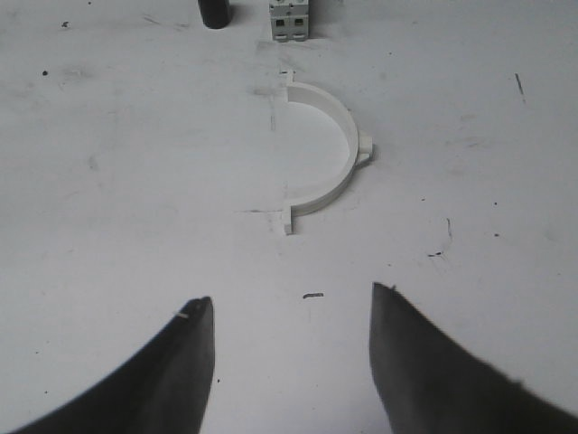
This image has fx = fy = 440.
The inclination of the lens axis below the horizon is 66°.
